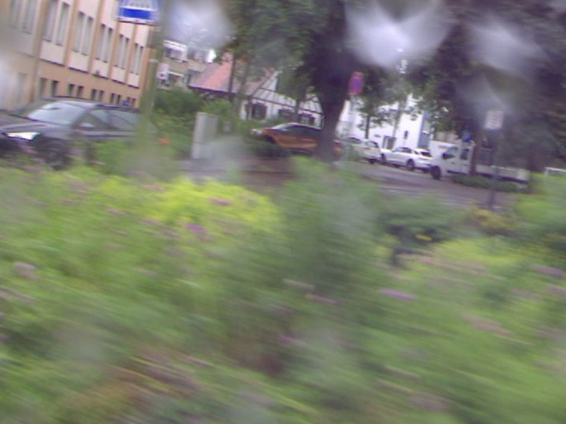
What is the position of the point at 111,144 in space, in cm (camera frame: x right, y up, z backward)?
(-184, 73, -983)

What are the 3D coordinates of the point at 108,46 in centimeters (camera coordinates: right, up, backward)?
(-1034, 977, -5363)

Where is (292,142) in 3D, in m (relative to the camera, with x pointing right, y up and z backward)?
(0.53, 2.96, -37.38)

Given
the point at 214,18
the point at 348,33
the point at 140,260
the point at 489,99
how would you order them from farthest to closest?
1. the point at 214,18
2. the point at 348,33
3. the point at 489,99
4. the point at 140,260

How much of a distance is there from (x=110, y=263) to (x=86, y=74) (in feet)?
149

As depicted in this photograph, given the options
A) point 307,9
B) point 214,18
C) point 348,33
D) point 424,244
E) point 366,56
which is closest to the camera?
point 424,244

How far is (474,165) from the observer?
46123 millimetres

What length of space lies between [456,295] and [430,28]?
819 cm

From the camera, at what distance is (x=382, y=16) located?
94.0ft

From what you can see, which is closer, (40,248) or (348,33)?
(40,248)

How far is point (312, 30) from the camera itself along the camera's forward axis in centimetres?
2685

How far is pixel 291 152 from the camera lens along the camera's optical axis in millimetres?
35495

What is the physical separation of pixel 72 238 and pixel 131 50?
55.7m

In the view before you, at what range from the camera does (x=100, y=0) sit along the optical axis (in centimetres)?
4910

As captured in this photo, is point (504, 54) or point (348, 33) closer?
point (504, 54)

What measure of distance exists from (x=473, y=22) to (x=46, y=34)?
1295 inches

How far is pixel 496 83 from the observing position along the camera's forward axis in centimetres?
1336

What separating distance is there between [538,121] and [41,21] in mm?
30967

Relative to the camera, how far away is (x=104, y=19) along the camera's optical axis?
50.9 meters

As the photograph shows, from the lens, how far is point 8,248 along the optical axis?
212 inches

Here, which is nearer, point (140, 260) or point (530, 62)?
point (140, 260)

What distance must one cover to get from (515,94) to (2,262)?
29.9 feet

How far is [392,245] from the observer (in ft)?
24.8
